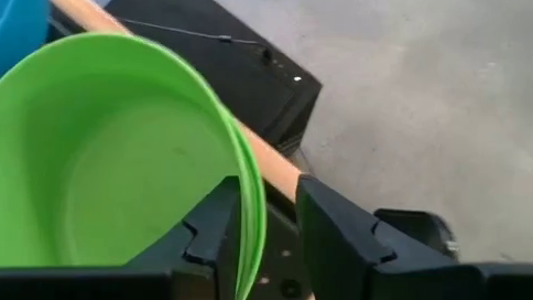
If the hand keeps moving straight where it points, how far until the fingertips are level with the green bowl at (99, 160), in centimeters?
Estimated 4.7 centimeters.
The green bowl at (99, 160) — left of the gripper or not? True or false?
True.
